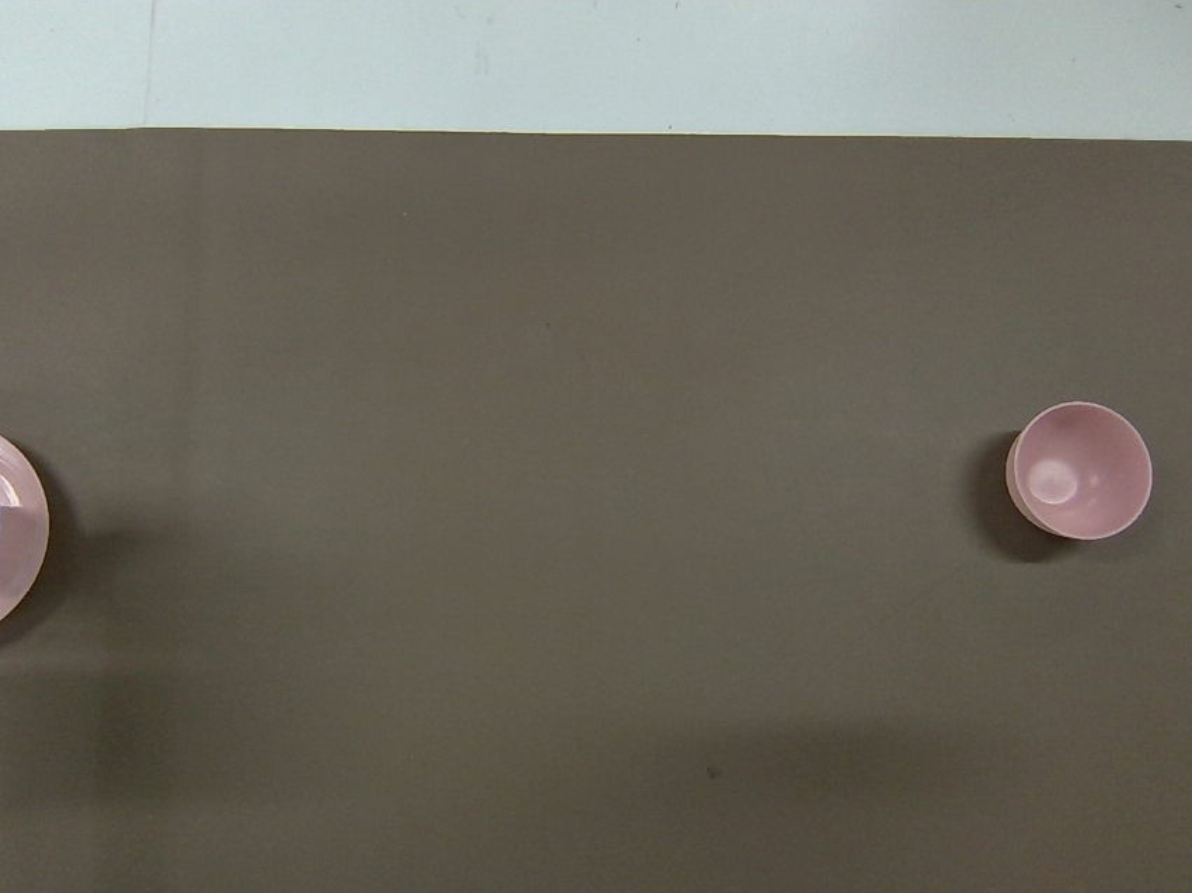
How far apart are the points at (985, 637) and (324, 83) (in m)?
0.811
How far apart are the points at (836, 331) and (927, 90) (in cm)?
27.2
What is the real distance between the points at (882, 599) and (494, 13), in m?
0.682
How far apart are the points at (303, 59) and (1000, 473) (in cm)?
77.4
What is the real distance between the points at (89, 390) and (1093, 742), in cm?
96.3
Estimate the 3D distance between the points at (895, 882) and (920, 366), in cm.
46.6
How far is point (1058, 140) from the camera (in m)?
0.934
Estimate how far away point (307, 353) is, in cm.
89.7
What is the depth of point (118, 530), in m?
0.862
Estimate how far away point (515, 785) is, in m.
0.849
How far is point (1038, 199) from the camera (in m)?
0.929
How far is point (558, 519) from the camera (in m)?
0.883
